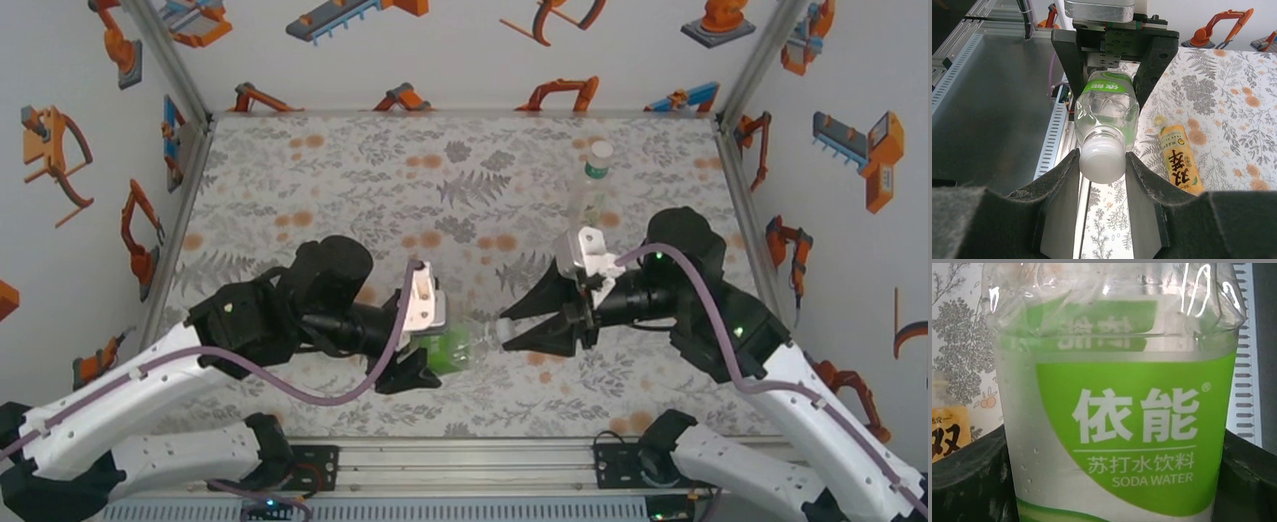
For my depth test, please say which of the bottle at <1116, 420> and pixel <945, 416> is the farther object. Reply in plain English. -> Pixel <945, 416> is further.
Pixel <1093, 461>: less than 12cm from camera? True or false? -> True.
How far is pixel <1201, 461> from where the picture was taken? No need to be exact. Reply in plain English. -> 8cm.
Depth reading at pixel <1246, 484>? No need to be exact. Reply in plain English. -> Estimated at 7cm.
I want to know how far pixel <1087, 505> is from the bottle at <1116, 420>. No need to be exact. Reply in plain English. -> They're about 2cm apart.
